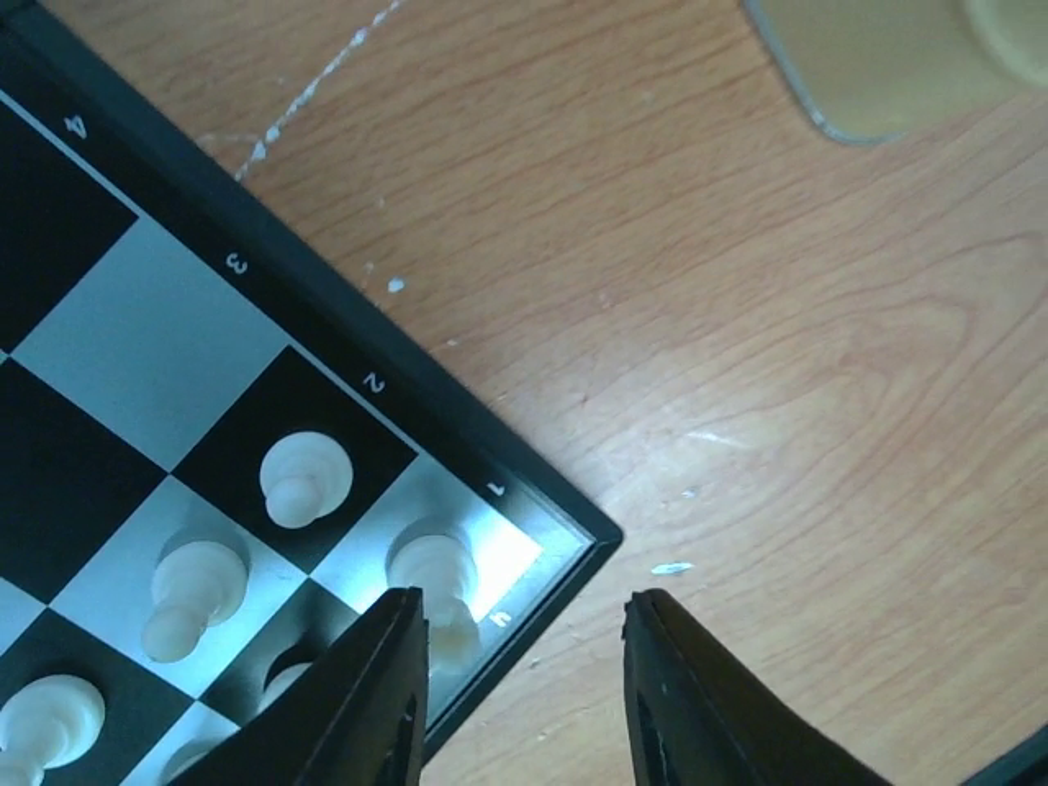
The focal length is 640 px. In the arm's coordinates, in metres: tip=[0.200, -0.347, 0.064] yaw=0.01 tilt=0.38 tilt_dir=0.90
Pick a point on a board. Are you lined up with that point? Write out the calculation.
Board: at (176, 334)
Going straight down, the gripper lands at: (485, 545)
Gap right in the image: about -0.055 m
Gap up in the image: about 0.044 m
Image right, in the arm's axes = (cos(yaw), sin(yaw)) = (cos(0.01), sin(0.01)) = (1.000, 0.010)
Image up, in the arm's axes = (-sin(yaw), cos(yaw)) = (-0.010, 1.000)
Move = gap right * image right + gap up * image up = -0.055 * (1.000, 0.010) + 0.044 * (-0.010, 1.000) = (-0.055, 0.043) m
New position = tip + move = (0.200, -0.347) + (-0.055, 0.043) = (0.145, -0.304) m
Length of the move = sqrt((-0.055)^2 + 0.043^2) = 0.070 m
Lined up (within 0.02 m)? 0.070 >= 0.02, so no
